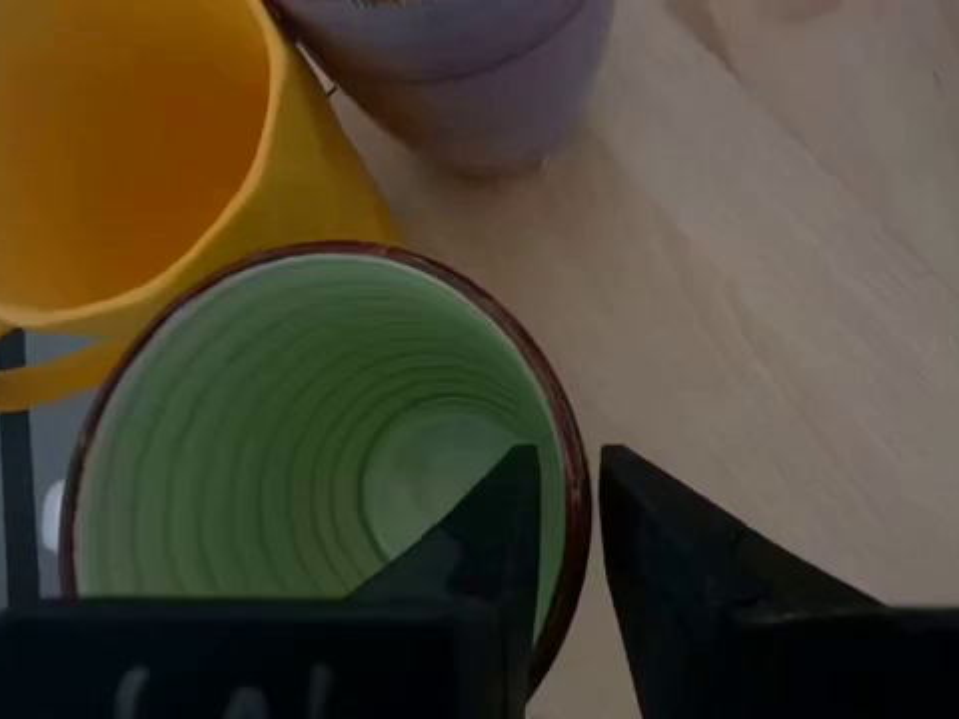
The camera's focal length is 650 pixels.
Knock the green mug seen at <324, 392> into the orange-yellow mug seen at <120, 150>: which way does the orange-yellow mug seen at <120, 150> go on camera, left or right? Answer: left
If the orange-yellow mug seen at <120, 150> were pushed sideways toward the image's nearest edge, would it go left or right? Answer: left
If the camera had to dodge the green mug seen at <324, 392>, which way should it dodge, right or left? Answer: right
